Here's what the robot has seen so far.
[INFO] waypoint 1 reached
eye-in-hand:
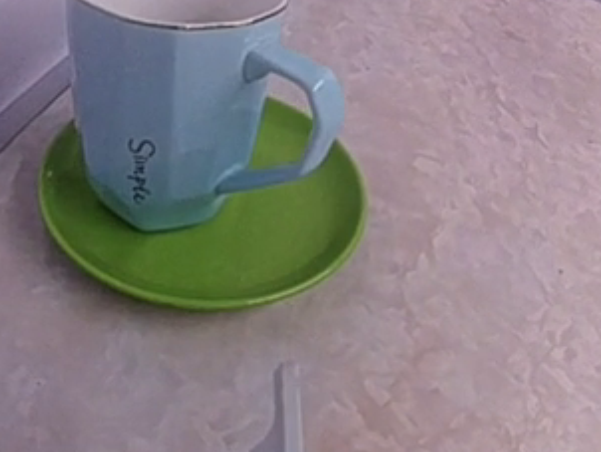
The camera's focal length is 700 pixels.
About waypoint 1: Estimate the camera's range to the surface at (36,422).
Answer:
Approximately 237 mm.
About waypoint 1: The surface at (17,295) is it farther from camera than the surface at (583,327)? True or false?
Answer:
false
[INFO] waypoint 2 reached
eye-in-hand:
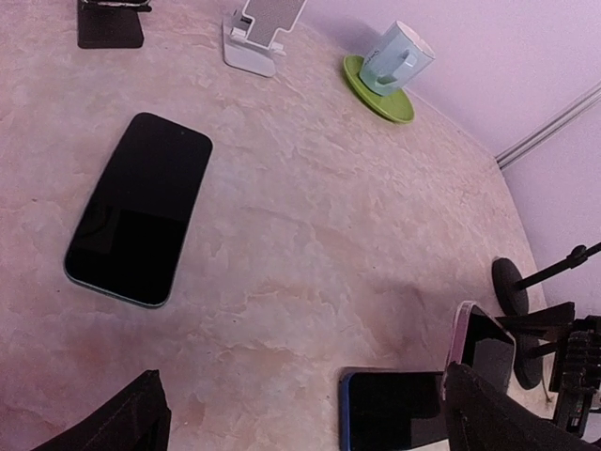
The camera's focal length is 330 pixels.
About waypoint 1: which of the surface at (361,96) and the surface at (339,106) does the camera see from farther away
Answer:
The surface at (361,96) is further.
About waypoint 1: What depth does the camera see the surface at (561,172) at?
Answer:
415 mm, roughly.
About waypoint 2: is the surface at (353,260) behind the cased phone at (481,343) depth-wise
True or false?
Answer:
true
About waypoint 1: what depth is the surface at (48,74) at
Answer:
Looks like 402 mm.
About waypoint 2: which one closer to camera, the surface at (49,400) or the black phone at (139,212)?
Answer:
The nearer one is the surface at (49,400).
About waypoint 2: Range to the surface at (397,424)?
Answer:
The surface at (397,424) sits about 233 mm away.
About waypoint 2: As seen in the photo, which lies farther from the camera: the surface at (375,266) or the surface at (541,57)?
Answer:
It would be the surface at (541,57).
